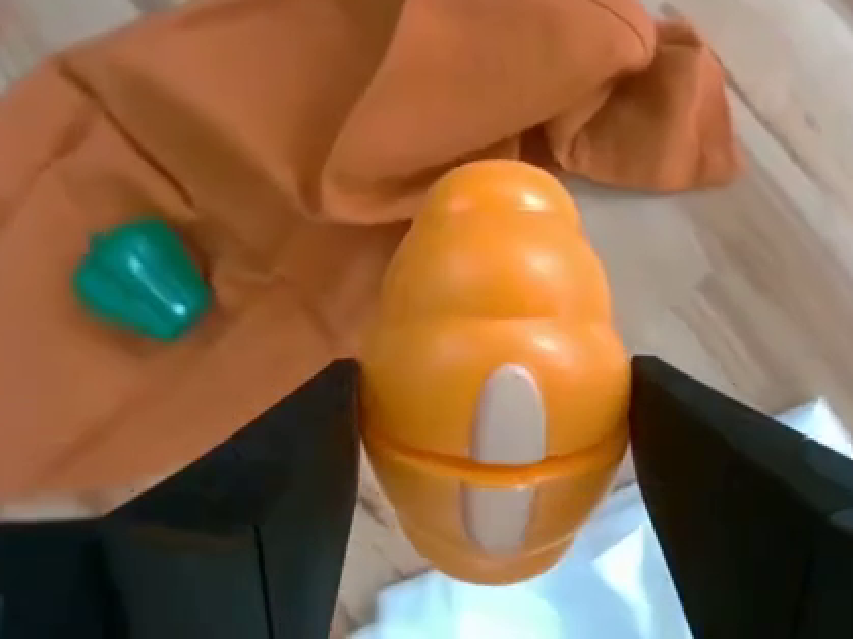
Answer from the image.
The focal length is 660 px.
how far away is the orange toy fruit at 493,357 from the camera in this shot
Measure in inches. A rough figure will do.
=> The depth is 4 in.
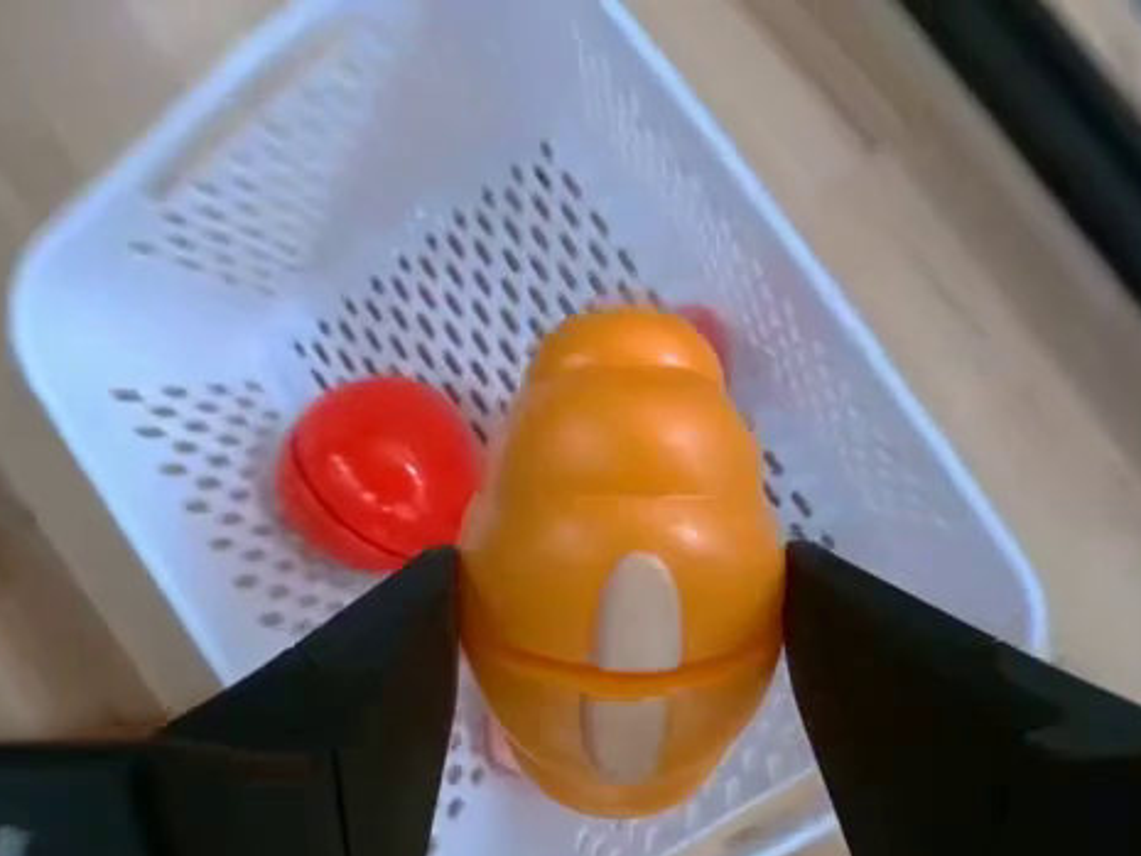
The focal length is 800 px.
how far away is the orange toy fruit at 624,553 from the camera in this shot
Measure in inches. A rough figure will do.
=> The depth is 4 in.
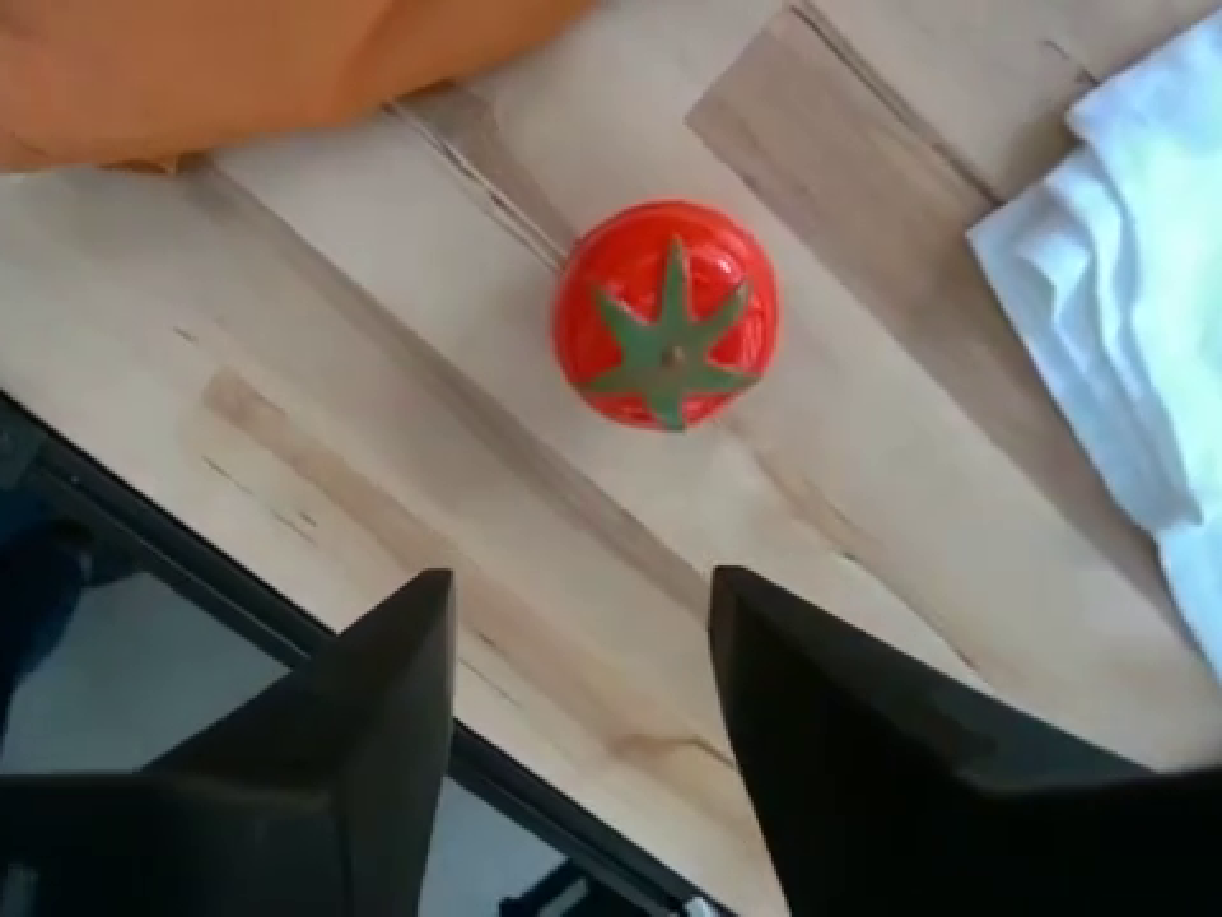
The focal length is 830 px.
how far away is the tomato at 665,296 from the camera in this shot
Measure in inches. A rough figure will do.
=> The depth is 7 in.
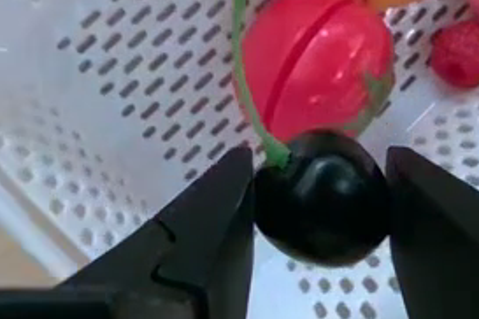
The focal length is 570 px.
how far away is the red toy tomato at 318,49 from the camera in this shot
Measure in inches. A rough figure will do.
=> The depth is 7 in.
